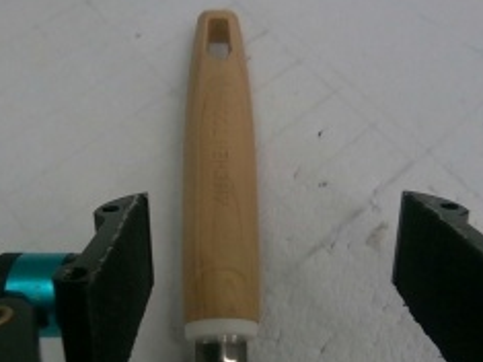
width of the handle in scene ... 2.2 cm
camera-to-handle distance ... 13.6 cm
